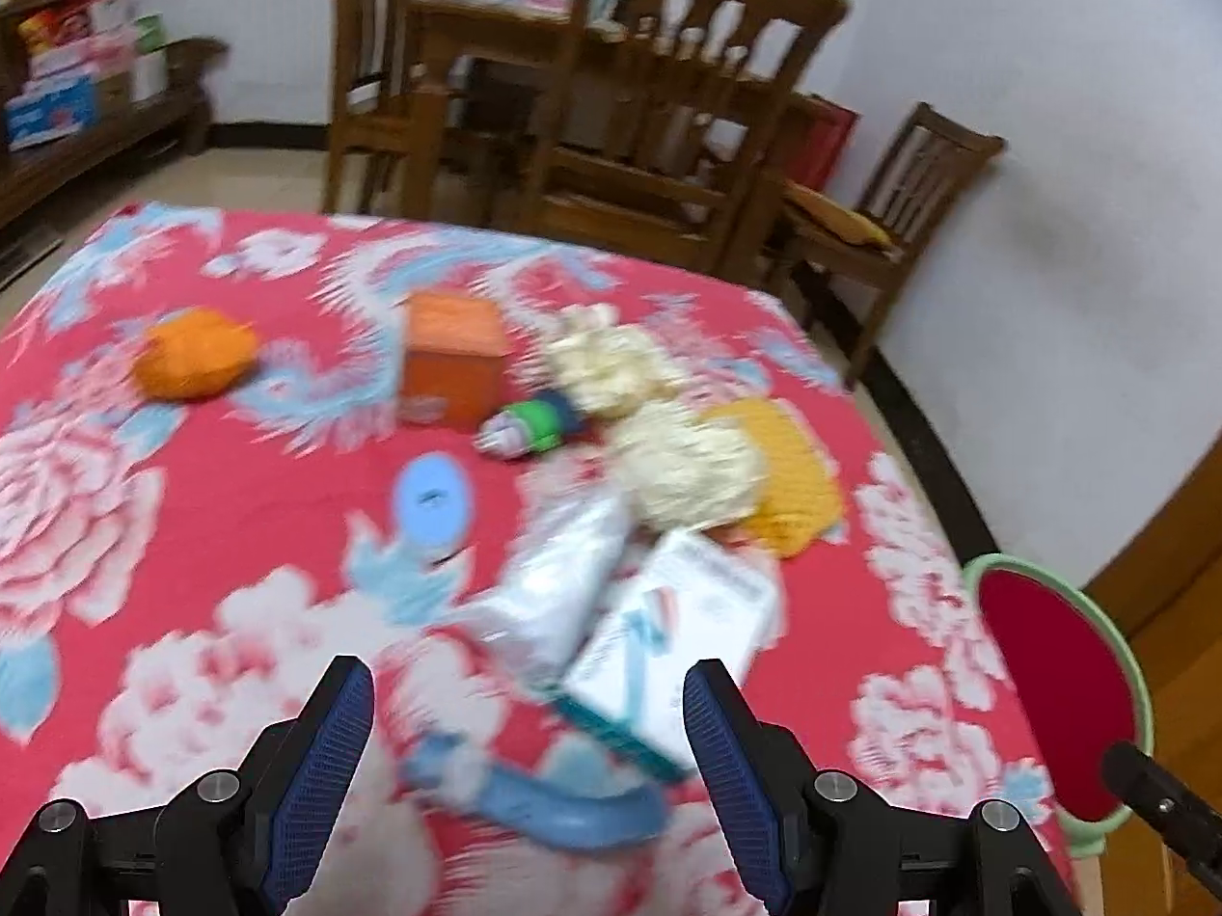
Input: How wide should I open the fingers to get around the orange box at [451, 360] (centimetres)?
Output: 4.3cm
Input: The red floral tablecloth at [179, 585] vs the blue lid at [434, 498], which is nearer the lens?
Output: the red floral tablecloth
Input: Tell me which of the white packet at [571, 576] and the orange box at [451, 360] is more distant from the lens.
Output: the orange box
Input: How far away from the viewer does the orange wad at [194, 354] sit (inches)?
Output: 9.0in
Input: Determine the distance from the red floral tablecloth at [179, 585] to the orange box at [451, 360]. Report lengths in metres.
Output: 0.137m
